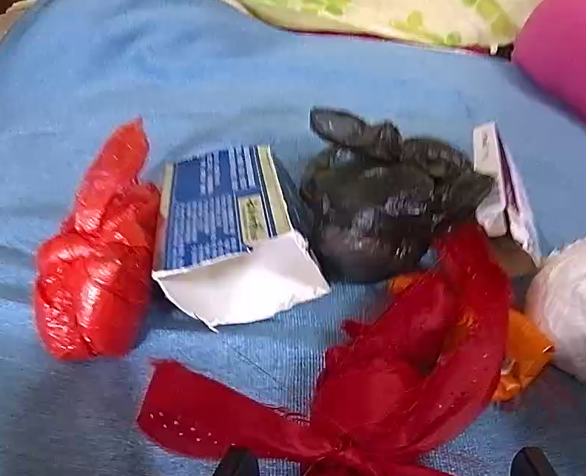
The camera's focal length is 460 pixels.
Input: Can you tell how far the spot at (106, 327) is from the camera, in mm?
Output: 169 mm.
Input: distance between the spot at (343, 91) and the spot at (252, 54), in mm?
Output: 145 mm.
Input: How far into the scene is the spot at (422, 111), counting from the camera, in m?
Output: 0.368 m.
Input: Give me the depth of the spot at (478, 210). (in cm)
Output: 19.6 cm.
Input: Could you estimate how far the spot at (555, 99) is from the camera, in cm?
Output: 48.4 cm.
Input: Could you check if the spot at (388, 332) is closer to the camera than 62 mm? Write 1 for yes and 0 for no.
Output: 0
